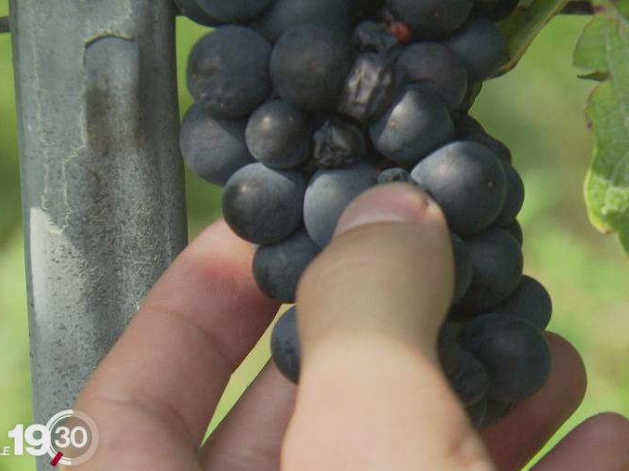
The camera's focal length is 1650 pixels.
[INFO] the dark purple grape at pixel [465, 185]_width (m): 0.014
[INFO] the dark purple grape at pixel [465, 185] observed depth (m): 0.255
